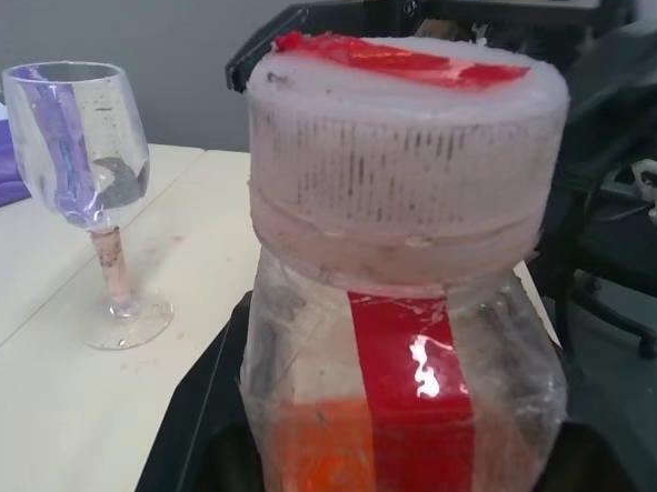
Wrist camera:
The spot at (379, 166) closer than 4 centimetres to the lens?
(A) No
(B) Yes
(A)

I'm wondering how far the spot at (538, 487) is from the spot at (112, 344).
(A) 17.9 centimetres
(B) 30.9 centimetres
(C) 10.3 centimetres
(B)

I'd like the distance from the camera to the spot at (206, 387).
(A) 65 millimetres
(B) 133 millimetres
(A)

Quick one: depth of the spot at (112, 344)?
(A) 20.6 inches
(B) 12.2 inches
(B)

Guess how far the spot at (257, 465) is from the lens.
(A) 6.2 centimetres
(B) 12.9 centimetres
(A)

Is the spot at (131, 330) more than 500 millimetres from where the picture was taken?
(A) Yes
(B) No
(B)

